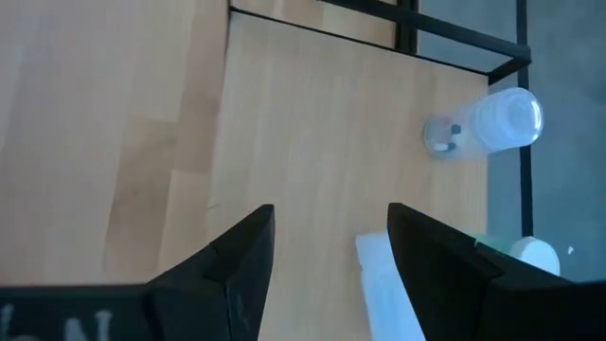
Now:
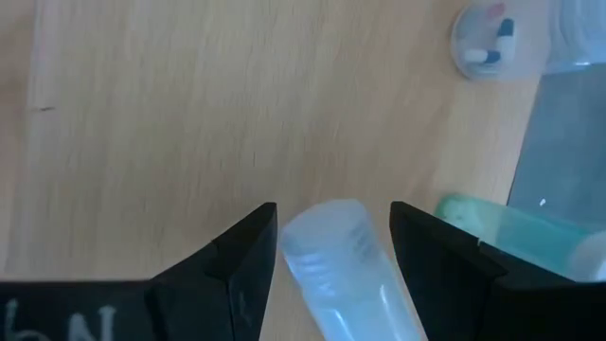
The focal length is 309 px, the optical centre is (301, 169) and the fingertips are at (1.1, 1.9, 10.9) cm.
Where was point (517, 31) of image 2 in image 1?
[463, 130]
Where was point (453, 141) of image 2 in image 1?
[439, 198]
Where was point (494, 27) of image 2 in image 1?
[449, 129]
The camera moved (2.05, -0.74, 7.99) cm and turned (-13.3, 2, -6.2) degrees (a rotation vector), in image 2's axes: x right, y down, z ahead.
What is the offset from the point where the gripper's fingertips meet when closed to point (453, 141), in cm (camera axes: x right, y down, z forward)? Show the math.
Match in image 1: (439, 198)
Lens distortion: small
Without the rotation = (439, 198) rotated by (13.3, -2, 6.2) degrees = (426, 140)
Disparity in x = 426 - 453 = -27 px
Pixels from centre = 426 - 301 = 125 px
Depth = (focal length * move right - pixels from centre * move ahead) / disparity = (309 * 2.05 - 125 * 7.99) / (-27) = (633.45 - 998.75) / (-27) = -365.3 / (-27) = 13.5 cm
Right of the camera = (x - centre x) * depth / focal length = (453 - 301) * 13.5 / 309 = 6.6 cm
Down from the camera = (y - centre y) * depth / focal length = (141 - 169) * 13.5 / 309 = -1.2 cm
From the fingertips = (right, down, depth) - fingertips = (6.6, -1.2, 13.5) - (1.1, 1.9, 10.9) = (5.5, -3.1, 2.6) cm
Is that point where the fingertips would close? no
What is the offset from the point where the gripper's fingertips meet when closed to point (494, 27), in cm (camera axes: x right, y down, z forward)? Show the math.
Match in image 1: (449, 129)
Lens distortion: small
Without the rotation = (449, 129) rotated by (13.3, -2, 6.2) degrees = (451, 71)
Disparity in y = 71 - 27 = 44 px
Pixels from centre = 71 - 169 = -98 px
Depth = (focal length * move down - pixels from centre * move ahead) / disparity = (309 * (-0.74) - (-98) * 7.99) / 44 = (-228.66 - (-783.02)) / 44 = 554.36 / 44 = 12.6 cm
Right of the camera ~ 8.0 cm
Down from the camera ~ -5.9 cm
From the fingertips = (right, down, depth) - fingertips = (8.0, -5.9, 12.6) - (1.1, 1.9, 10.9) = (6.9, -7.8, 1.7) cm
Is that point where the fingertips would close? no
